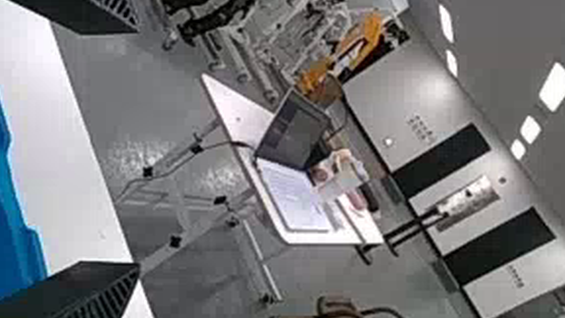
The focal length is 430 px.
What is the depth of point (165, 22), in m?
3.307
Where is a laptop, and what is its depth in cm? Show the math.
Location: (299, 124)
Opposite edges: (290, 91), (295, 230)
Span in the image = sqrt((295 - 290)^2 + (230 - 91)^2) = 139 px
Real span ≈ 40.3 cm
Depth = focal length * real span / span in the image = 430 * 40.3 / 139 = 124.7 cm
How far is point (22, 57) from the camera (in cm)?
56.8
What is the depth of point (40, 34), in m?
0.630
